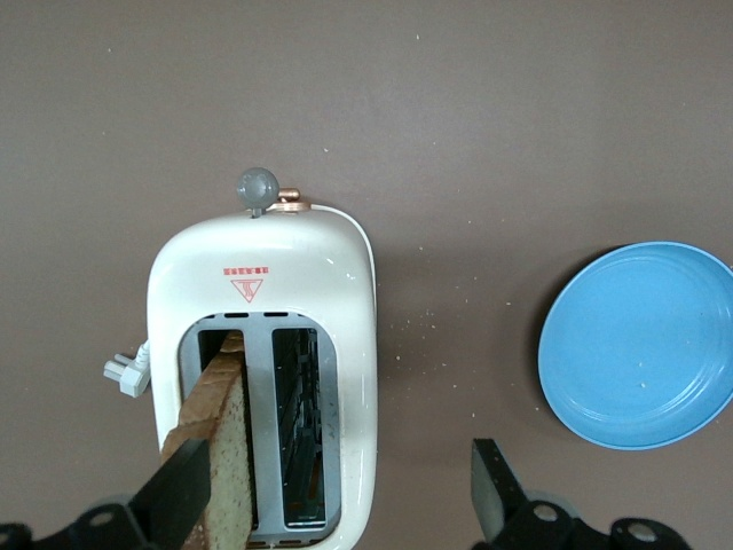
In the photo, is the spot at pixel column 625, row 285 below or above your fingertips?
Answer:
above
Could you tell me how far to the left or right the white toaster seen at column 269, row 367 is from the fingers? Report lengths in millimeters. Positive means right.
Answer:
-47
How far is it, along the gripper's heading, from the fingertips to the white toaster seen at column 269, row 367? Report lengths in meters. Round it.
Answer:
0.09
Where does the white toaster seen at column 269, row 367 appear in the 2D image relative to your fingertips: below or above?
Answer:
above
